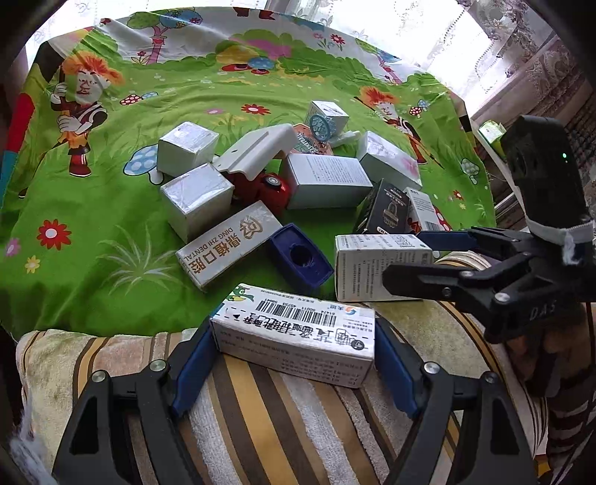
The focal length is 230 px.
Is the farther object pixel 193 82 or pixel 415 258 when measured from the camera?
pixel 193 82

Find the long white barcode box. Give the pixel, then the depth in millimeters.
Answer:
(298, 330), 93 millimeters

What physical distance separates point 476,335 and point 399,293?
0.278 ft

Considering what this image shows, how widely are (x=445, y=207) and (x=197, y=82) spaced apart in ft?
1.524

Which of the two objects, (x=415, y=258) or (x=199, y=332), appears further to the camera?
(x=415, y=258)

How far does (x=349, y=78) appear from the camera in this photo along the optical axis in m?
0.412

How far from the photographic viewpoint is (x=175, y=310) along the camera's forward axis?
140 mm

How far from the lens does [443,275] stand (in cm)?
9.6

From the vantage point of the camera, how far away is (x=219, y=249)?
15.3 cm

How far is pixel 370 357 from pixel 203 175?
0.503ft

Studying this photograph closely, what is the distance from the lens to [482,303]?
67 millimetres

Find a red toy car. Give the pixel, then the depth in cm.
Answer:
(266,188), 17.3 cm

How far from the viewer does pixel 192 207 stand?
0.135m

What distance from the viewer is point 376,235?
0.535ft

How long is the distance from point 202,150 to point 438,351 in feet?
0.742

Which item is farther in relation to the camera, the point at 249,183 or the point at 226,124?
the point at 226,124

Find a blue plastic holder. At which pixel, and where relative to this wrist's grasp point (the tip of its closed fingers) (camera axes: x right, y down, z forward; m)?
(300, 259), offset (0.005, -0.033, 0.037)

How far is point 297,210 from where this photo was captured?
21.4cm

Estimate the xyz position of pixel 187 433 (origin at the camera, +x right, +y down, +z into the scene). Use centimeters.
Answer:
(-4.2, 6.8, 6.2)

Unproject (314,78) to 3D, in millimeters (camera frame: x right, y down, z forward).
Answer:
(43, -383, 381)
